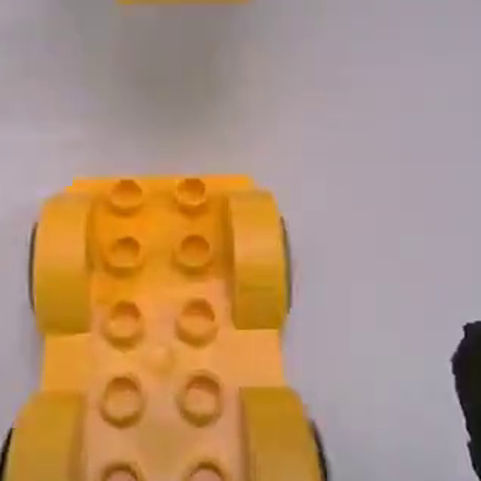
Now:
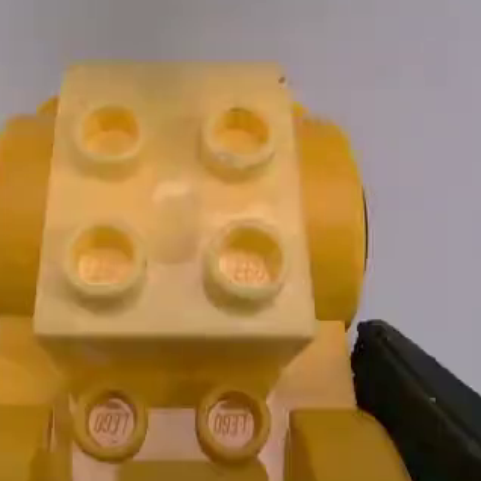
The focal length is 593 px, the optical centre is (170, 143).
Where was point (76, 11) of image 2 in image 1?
[79, 126]
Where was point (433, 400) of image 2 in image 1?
on the gripper
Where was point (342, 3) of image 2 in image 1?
[279, 102]
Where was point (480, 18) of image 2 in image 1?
[384, 105]
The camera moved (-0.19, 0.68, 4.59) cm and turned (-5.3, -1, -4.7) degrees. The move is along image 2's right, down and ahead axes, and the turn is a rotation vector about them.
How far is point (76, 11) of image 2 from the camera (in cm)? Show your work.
In image 1: (79, 126)
Lens distortion: small
With the camera's turn undone = (79, 126) rotated by (5.3, 1, 4.7) degrees = (93, 64)
Parallax in y = 64 - 11 = 53 px
Pixels from centre = 64 - 143 = -79 px
Depth = (focal length * move down - pixels from centre * move ahead) / parallax = (593 * 0.68 - (-79) * 4.59) / 53 = (403.24 - (-362.61)) / 53 = 765.85 / 53 = 14.5 cm
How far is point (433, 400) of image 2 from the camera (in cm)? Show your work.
In image 1: it moves with the camera, so can't triangulate
Depth ~ 6.8 cm
